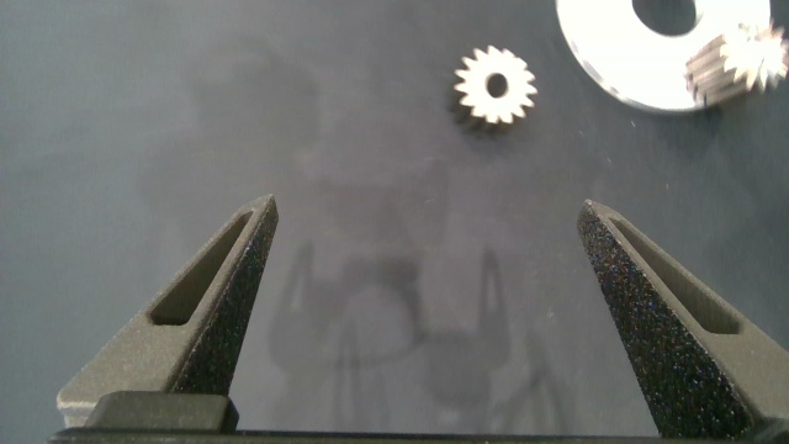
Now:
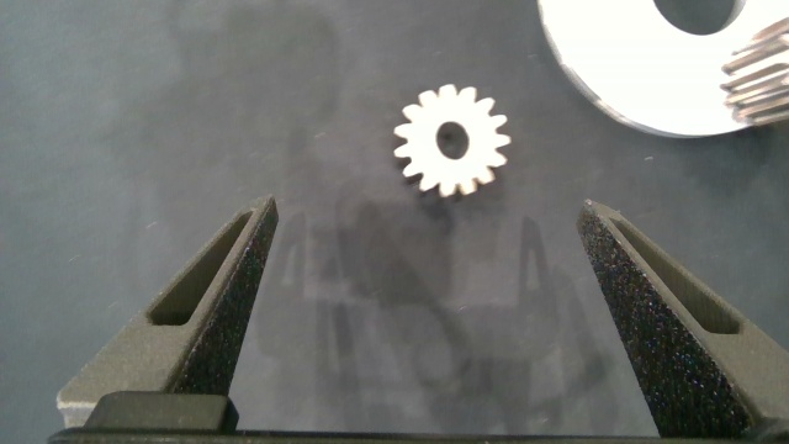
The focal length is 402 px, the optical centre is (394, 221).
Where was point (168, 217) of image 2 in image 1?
[278, 128]
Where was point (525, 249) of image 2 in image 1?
[541, 179]
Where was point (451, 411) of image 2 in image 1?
[480, 297]
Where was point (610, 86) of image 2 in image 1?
[606, 68]
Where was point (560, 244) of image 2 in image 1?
[566, 178]
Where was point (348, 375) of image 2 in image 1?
[403, 261]
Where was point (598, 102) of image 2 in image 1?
[600, 81]
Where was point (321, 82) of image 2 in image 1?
[399, 44]
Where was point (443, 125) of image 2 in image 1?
[490, 74]
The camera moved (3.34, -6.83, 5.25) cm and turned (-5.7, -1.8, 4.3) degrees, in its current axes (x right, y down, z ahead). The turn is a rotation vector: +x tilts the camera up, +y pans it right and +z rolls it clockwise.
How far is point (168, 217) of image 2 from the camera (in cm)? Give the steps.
Match in image 1: (278, 128)
Lens distortion: small
Corrected for the turn = (278, 128) rotated by (5.7, 1.8, -4.3) degrees = (280, 95)
Disparity in y = 95 − 217 = -122 px
Pixels from centre = 95 − 221 = -126 px
Depth = (focal length × move down − pixels from centre × move ahead) / disparity = (402 × (-6.83) − (-126) × 5.25) / (-122) = (-2745.66 − (-661.5)) / (-122) = -2084.16 / (-122) = 17.1 cm
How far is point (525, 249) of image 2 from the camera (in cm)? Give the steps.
Match in image 1: (541, 179)
Lens distortion: small
Corrected for the turn = (541, 179) rotated by (5.7, 1.8, -4.3) degrees = (553, 125)
Disparity in y = 125 − 249 = -124 px
Pixels from centre = 125 − 221 = -96 px
Depth = (focal length × move down − pixels from centre × move ahead) / disparity = (402 × (-6.83) − (-96) × 5.25) / (-124) = (-2745.66 − (-504)) / (-124) = -2241.66 / (-124) = 18.1 cm
